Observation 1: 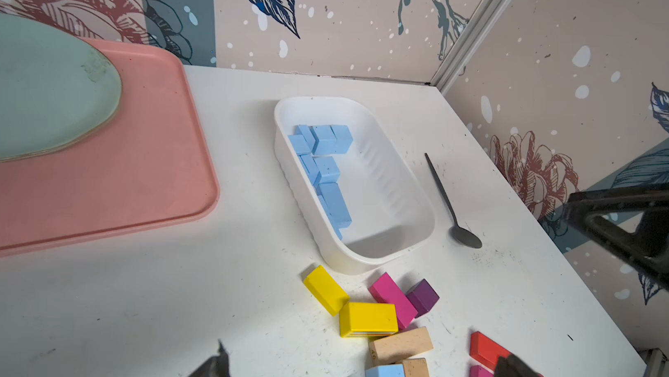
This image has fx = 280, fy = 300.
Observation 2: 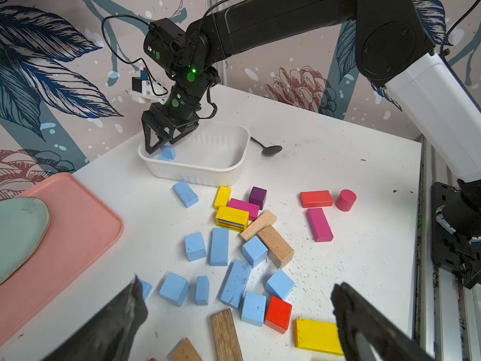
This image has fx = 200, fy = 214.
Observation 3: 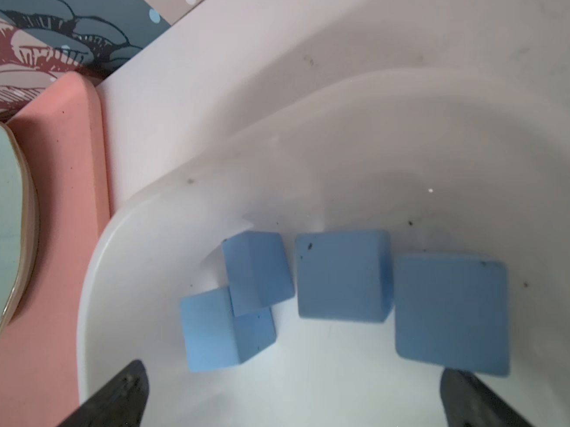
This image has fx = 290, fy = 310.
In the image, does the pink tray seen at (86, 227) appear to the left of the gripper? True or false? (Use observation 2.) True
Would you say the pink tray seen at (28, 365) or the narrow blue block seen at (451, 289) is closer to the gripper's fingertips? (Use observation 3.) narrow blue block
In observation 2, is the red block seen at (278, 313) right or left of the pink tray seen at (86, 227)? right
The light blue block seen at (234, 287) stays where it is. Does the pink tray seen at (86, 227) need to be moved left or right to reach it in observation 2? right
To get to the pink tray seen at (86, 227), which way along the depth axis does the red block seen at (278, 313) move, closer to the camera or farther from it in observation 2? farther
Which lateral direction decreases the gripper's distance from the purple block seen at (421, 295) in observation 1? right
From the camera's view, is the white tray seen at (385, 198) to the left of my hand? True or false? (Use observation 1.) False
